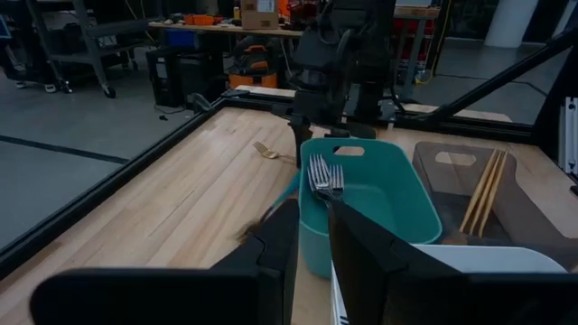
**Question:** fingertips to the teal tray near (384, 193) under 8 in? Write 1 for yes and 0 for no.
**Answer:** 0

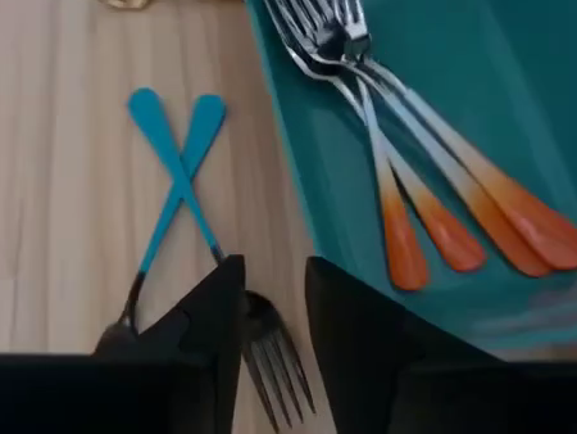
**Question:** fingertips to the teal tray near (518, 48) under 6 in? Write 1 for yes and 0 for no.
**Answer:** 0

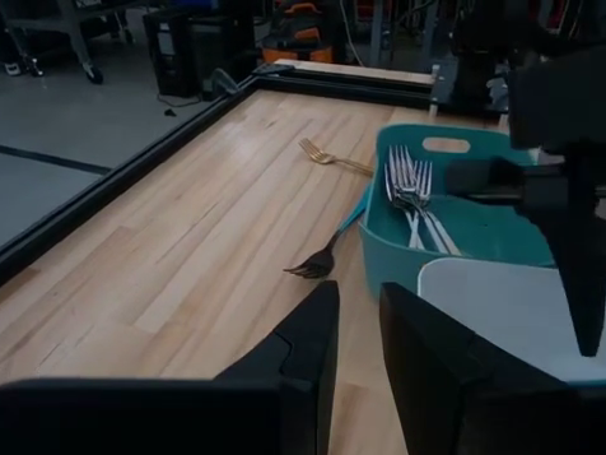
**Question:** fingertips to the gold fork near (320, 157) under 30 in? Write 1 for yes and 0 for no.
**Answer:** 1

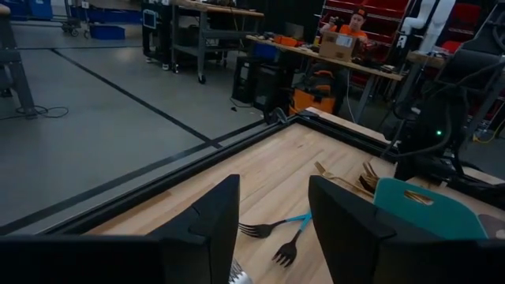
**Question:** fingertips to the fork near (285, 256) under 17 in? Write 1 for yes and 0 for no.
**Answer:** 1

